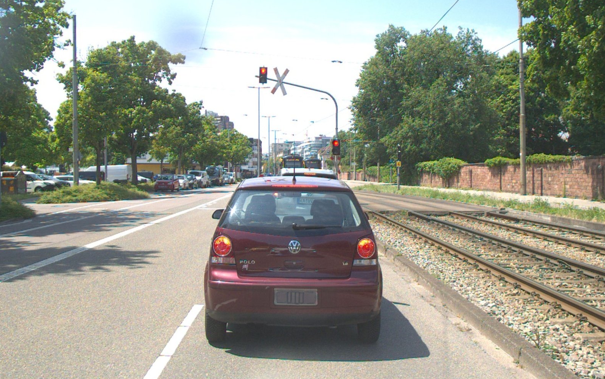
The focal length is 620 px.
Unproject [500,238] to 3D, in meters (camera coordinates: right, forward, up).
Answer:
(4.56, 14.26, -1.08)

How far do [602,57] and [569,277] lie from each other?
1562 cm

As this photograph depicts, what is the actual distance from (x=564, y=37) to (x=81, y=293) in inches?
805

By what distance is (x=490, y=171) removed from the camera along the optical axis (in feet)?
147

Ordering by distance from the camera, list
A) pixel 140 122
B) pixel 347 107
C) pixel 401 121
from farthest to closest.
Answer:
pixel 347 107
pixel 401 121
pixel 140 122

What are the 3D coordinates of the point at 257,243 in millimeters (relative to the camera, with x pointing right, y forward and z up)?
(-385, 5225, -436)

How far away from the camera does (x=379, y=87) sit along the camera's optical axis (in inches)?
2870

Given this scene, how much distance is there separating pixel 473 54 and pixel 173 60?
117 feet

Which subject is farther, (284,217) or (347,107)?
(347,107)

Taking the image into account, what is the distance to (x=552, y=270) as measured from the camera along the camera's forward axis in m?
10.3

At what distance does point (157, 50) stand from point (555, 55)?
105 feet

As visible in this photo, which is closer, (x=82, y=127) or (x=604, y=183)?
(x=604, y=183)

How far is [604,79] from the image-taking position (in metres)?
25.0

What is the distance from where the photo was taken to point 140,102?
5062 centimetres

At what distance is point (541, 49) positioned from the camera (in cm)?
2722

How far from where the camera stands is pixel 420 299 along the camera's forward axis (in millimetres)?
7803

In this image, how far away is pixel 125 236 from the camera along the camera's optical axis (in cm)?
1452

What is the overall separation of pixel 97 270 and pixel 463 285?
17.9 feet

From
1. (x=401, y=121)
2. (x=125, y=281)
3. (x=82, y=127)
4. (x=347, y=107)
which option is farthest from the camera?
(x=347, y=107)

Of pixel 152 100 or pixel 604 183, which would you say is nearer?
pixel 604 183

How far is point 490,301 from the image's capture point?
7.61 meters

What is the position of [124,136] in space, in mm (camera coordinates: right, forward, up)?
(-14252, 48850, 4017)

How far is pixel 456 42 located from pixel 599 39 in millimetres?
52105
